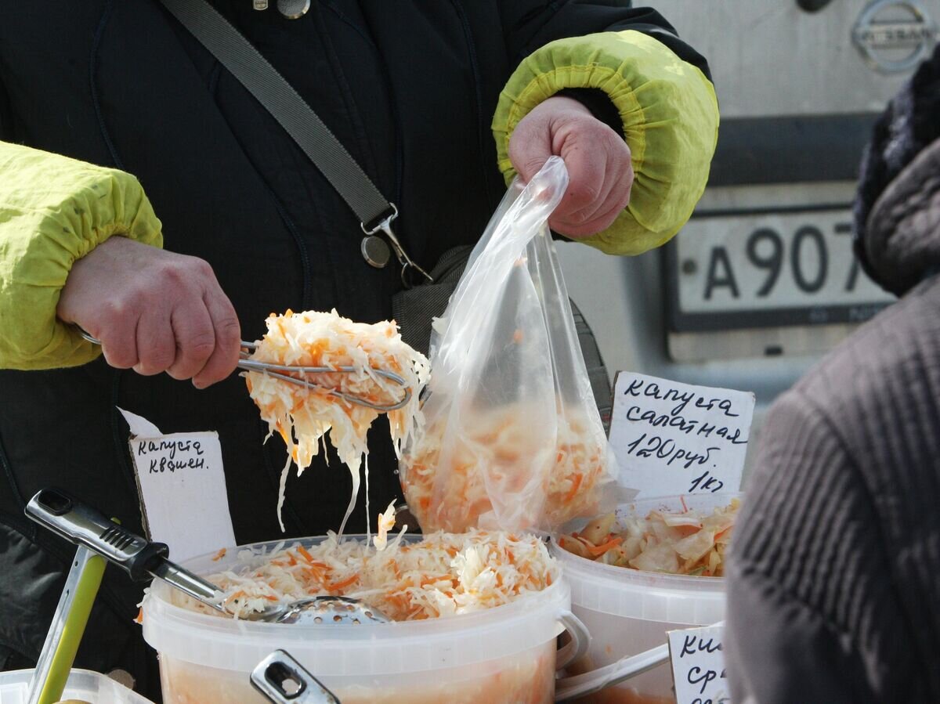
Say the depth of the white plastic bucket at (368, 652). Use inches.
36.9
Camera distance of the metal tongs at (305, 373), in inches?
42.3
Report the depth value at the transparent plastic bag at (507, 388). Use inches.
45.6
In this picture, how far from the camera is the green cuff of sleeve at (645, 117), in inches?
48.6
The plastic tub of cabbage at (404, 658) — depth, in inches?
37.1
